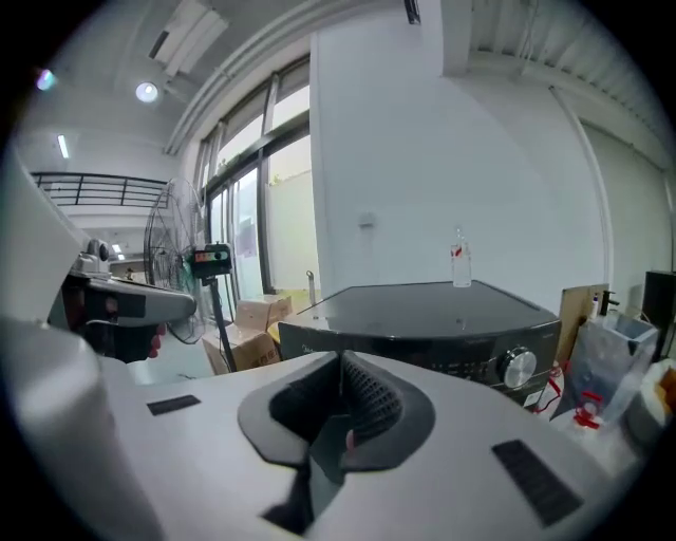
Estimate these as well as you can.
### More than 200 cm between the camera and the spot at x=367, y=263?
No.

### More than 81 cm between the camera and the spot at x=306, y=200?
Yes.

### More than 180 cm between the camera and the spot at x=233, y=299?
Yes.

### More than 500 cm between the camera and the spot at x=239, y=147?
No.

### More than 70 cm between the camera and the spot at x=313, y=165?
Yes.

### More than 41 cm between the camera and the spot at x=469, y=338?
No.

